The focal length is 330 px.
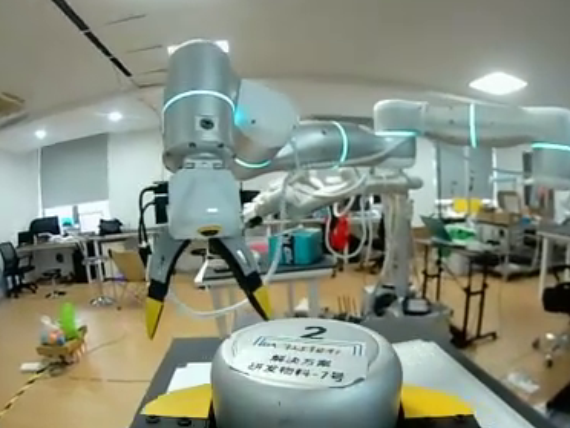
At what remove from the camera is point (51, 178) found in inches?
182.92

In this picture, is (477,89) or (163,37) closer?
(163,37)

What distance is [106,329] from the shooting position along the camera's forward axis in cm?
271.7

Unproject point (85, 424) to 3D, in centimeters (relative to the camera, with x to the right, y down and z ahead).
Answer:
(-118.2, 113.4, 129.3)

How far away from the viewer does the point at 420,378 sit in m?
0.526

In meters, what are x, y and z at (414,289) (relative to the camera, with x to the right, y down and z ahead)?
(1.099, 0.629, 2.552)

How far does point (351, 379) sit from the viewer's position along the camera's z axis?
0.064 meters

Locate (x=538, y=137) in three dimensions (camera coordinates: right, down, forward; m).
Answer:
(0.526, -0.181, 0.519)

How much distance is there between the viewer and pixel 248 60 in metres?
3.306

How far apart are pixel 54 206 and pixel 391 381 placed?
243.57 inches

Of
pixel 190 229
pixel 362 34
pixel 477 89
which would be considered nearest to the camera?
pixel 190 229

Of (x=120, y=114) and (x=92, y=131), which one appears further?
(x=92, y=131)

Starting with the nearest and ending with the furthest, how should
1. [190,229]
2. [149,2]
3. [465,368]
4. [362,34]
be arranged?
[190,229] < [465,368] < [149,2] < [362,34]

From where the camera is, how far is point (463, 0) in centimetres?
184.0

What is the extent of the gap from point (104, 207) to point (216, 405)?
5.672 m

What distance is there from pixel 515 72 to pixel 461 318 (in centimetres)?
298.2

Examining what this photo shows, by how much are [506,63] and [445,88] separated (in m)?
1.278

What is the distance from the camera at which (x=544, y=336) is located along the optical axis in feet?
5.739

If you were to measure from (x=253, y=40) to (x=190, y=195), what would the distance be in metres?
2.985

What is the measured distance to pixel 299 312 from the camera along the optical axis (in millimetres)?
2776

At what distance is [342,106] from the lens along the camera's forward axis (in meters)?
5.071

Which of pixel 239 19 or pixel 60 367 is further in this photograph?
pixel 239 19

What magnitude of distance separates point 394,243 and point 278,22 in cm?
210.8
